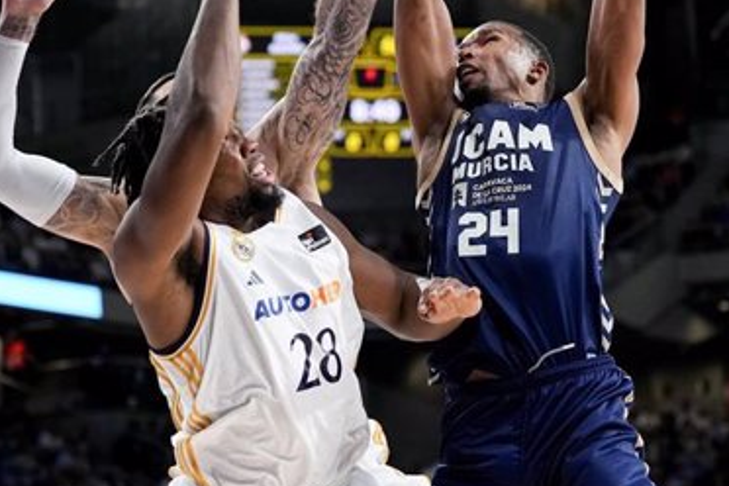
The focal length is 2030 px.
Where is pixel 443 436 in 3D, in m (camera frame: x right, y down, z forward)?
(0.22, 0.53, 5.64)

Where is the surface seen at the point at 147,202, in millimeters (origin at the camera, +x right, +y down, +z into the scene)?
(-515, -96, 4833)

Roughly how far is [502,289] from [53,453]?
783 inches

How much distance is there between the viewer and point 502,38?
603 centimetres

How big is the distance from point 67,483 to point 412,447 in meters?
9.21

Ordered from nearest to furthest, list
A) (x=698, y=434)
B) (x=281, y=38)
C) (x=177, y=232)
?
(x=177, y=232)
(x=281, y=38)
(x=698, y=434)

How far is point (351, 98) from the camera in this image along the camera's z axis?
23.8m

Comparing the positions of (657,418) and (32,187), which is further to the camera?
(657,418)

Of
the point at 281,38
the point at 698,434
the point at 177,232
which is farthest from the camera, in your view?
the point at 698,434

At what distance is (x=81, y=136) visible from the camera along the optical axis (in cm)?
2959

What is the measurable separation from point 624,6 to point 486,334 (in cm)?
102

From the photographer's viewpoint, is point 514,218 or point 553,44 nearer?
point 514,218

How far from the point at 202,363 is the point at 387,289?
608 mm

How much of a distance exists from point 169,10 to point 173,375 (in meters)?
26.3

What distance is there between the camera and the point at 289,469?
5.12 metres

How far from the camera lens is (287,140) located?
5.83 meters

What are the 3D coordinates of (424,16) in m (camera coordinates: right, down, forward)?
(0.18, -0.67, 5.97)

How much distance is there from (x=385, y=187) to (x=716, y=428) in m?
6.22

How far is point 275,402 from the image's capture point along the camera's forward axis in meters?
5.07

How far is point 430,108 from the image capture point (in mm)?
6010

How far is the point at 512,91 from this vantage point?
19.5 ft

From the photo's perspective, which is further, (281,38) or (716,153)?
(716,153)

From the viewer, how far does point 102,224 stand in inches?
223
